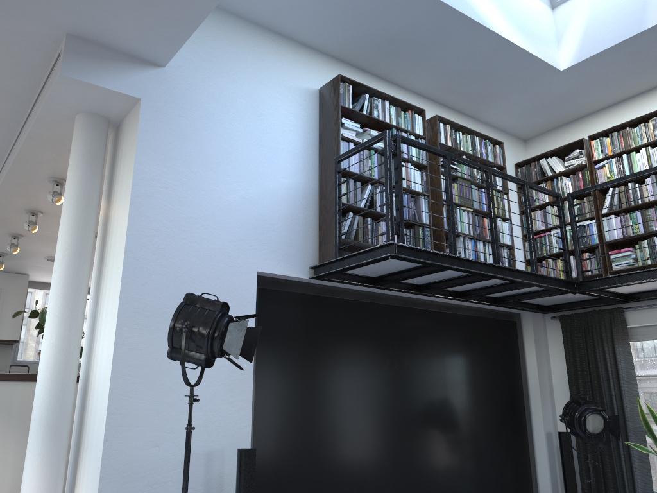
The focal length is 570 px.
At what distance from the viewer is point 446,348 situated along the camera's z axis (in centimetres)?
537

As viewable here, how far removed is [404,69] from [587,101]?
2.10 meters

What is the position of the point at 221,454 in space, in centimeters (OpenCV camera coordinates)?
(-70, 151, 370)

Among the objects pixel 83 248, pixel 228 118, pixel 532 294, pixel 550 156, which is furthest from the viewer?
pixel 550 156

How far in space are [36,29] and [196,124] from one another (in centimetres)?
118

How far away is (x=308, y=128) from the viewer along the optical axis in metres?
4.84

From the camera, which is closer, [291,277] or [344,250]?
[291,277]

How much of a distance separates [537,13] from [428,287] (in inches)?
112

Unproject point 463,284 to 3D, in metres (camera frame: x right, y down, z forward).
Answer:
(1.12, 0.50, 4.73)

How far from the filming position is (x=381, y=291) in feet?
16.3

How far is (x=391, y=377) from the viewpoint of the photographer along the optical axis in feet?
16.0

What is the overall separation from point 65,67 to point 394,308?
3.23 metres

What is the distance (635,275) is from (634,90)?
2191 millimetres

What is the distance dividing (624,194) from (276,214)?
3466mm

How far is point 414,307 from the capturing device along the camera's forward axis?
524cm

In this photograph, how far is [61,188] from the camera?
5.49 meters

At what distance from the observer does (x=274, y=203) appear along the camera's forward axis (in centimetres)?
444

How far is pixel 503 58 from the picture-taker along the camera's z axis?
5240 mm

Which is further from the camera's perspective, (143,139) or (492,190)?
(492,190)

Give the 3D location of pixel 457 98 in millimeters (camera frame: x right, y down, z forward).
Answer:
(1344, -1307, 5938)

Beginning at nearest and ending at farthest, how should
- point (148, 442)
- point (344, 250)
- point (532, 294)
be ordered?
1. point (148, 442)
2. point (344, 250)
3. point (532, 294)

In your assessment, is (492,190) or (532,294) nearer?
(492,190)

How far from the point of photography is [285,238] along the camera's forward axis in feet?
14.5
